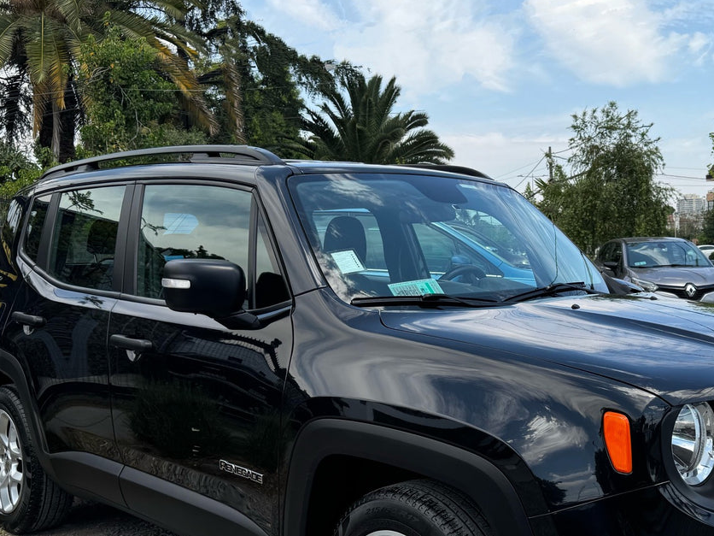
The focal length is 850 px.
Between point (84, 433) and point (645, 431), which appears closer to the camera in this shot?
point (645, 431)

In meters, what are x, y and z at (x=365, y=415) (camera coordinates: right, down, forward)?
(0.03, 0.43, 2.45)

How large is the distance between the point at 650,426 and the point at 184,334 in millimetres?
1793

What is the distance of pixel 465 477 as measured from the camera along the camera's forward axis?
2.20m

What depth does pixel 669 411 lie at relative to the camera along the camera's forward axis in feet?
6.68

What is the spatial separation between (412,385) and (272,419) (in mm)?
585

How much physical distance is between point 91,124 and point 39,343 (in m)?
14.3

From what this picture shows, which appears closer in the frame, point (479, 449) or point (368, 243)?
point (479, 449)

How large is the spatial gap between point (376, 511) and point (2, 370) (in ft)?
8.67

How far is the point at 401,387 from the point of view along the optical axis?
239cm

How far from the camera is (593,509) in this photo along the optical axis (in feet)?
6.62

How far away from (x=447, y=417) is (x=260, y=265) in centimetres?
106

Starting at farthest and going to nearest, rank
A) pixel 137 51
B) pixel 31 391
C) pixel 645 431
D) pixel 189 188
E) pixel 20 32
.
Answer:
pixel 20 32 > pixel 137 51 > pixel 31 391 > pixel 189 188 > pixel 645 431

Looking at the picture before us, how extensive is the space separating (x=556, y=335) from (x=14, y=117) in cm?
2709

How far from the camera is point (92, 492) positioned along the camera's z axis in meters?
3.75

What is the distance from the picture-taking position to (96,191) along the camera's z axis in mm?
4092

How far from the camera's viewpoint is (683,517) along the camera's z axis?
77.6 inches

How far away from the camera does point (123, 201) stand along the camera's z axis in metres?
3.83

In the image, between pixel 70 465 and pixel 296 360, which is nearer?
pixel 296 360

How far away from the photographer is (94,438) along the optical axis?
12.1ft

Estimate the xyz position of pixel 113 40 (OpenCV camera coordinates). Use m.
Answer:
(-4.77, -4.47, 17.75)

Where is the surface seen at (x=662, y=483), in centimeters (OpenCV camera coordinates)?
(75, 53, 199)

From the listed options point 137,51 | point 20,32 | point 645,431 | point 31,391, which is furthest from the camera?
point 20,32
